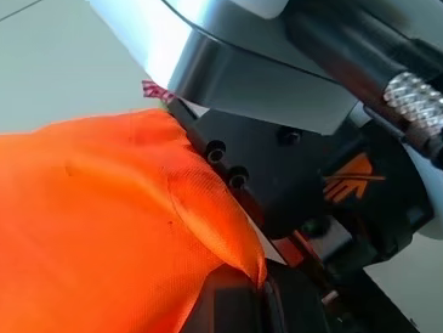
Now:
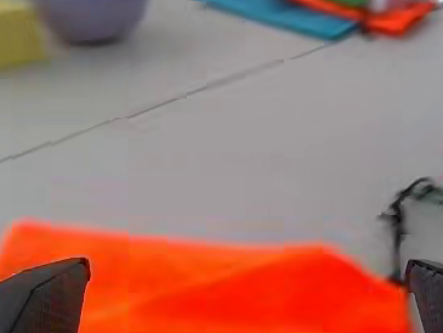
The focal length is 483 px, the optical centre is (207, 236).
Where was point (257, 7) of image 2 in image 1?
out of view
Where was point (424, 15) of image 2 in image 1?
out of view
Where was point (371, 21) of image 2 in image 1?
out of view
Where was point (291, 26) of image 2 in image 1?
out of view
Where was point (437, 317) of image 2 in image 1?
on the gripper
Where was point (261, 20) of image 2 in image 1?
out of view
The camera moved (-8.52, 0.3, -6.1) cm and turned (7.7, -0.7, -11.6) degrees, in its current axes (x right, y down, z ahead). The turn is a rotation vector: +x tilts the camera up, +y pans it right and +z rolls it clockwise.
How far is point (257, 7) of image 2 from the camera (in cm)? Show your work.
Same point in image 1: out of view, so can't triangulate
Estimated depth ~ 57.8 cm
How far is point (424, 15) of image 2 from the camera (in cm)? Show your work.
Same point in image 1: out of view, so can't triangulate
Estimated depth ~ 58.7 cm
